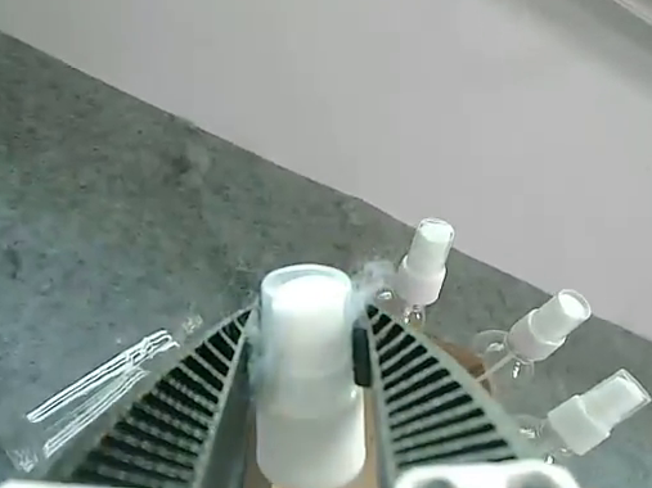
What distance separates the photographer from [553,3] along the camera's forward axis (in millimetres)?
413

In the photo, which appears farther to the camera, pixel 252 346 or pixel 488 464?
pixel 252 346

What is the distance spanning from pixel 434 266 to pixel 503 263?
300 mm

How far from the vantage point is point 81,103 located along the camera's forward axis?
441 millimetres

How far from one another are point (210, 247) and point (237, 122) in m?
0.125

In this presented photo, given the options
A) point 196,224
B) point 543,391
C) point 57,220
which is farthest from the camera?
point 543,391

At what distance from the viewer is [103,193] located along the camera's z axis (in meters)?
0.390

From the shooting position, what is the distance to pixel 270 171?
1.660 feet

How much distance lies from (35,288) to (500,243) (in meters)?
0.400

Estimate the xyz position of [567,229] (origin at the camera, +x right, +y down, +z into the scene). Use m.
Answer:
(0.217, -0.013, 0.537)

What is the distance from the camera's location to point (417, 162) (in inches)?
19.60

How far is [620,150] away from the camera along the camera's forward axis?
0.485 metres

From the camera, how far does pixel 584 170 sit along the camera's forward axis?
0.498 metres

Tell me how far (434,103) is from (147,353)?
0.948ft

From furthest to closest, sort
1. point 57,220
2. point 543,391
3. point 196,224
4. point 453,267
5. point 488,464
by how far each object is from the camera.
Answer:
point 453,267
point 543,391
point 196,224
point 57,220
point 488,464

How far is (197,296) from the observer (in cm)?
37.1

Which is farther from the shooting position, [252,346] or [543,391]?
[543,391]

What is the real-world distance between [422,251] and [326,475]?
0.560 feet

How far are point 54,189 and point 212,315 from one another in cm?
13.2

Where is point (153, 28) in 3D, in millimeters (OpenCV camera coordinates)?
(-129, -162, 430)

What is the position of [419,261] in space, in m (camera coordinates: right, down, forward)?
(0.046, 0.008, 0.287)

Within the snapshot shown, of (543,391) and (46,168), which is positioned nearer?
(46,168)

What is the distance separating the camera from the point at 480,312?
51.6 centimetres
